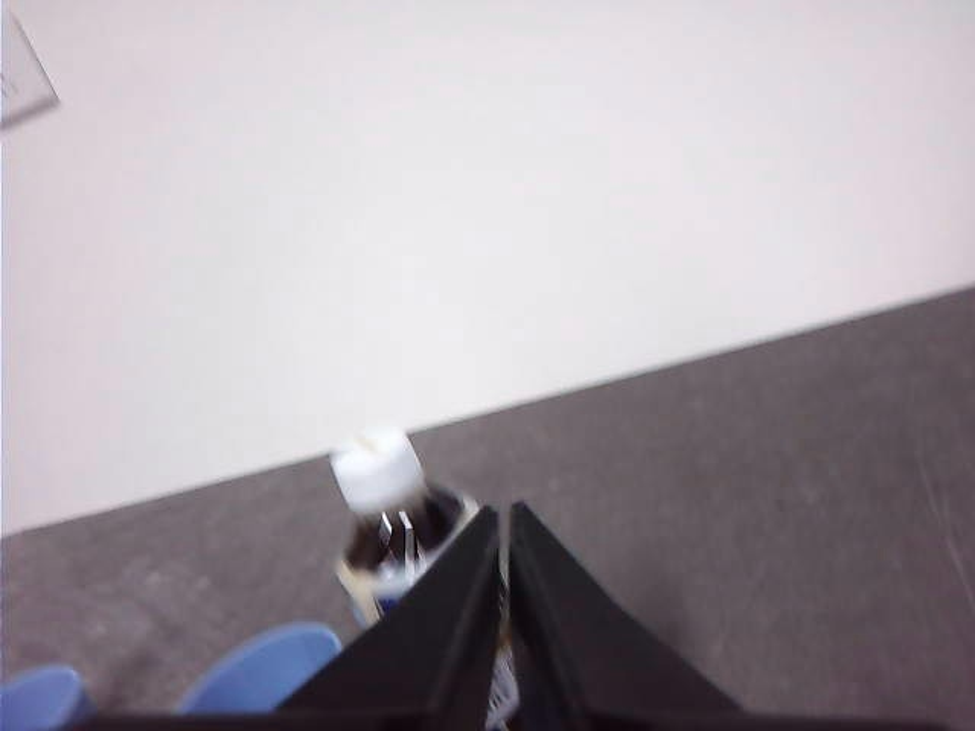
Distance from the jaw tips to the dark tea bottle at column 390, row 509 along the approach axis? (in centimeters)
11
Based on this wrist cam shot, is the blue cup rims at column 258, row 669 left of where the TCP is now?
Yes
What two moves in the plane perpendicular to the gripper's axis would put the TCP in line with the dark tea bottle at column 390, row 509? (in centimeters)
left by 4, then down by 7
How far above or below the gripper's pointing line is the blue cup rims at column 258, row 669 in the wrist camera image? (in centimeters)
down by 19
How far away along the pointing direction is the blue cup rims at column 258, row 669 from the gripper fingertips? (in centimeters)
16
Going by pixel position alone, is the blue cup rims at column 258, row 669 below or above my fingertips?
Below
